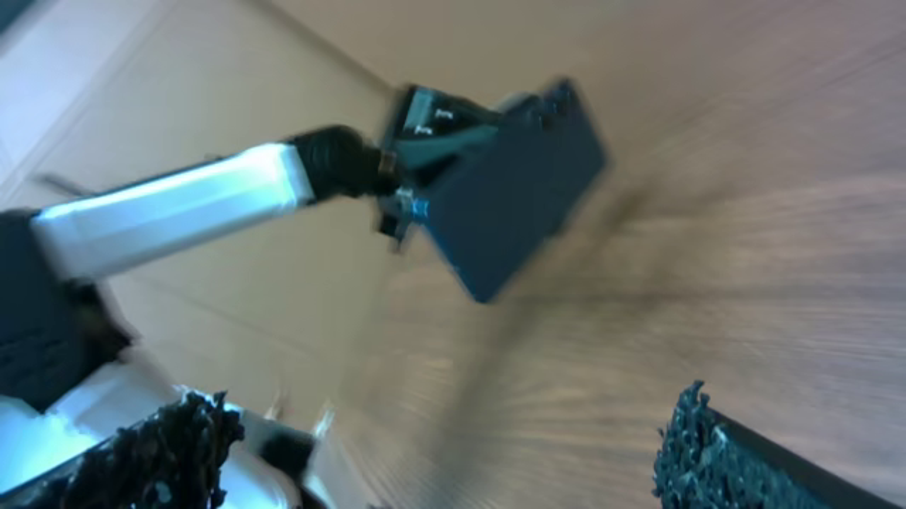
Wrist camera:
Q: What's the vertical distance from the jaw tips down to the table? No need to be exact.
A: The tips are 23 cm up.
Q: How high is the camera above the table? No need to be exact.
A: The camera is at 28 cm.
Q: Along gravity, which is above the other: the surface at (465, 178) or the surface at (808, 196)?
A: It's the surface at (465, 178).
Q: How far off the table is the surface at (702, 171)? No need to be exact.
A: It's 0 cm up.
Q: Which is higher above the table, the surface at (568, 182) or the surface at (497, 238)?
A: The surface at (497, 238) is higher.
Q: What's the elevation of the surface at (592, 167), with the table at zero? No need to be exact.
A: It's 12 cm up.
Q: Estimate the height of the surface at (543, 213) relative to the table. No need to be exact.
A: It's 14 cm up.
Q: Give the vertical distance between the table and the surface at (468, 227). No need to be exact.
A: Its height is 19 cm.
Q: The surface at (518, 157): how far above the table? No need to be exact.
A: It's 18 cm up.
